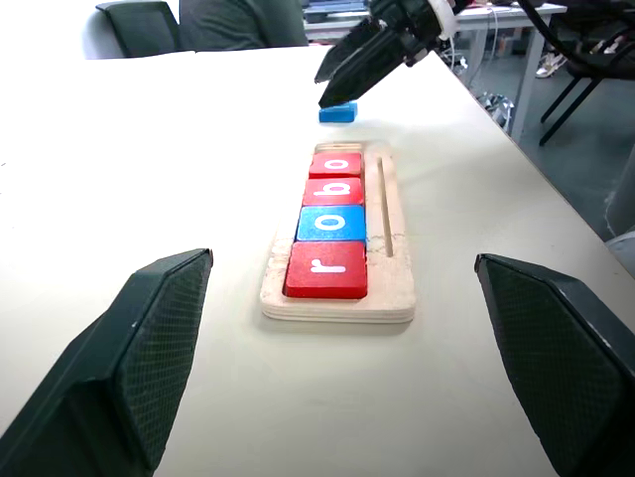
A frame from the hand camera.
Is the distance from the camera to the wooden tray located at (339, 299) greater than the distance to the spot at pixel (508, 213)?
no
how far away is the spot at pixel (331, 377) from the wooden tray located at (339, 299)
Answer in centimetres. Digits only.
2.8
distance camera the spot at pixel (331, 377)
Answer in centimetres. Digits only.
12.2
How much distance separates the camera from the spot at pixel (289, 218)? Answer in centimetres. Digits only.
18.8
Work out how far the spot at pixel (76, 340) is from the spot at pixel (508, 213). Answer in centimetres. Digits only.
19.0
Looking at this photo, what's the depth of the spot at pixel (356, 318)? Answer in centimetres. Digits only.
13.7
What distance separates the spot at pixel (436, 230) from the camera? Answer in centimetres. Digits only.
18.3
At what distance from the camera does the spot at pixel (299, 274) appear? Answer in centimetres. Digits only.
14.6
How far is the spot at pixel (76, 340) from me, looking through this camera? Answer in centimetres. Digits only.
6.1
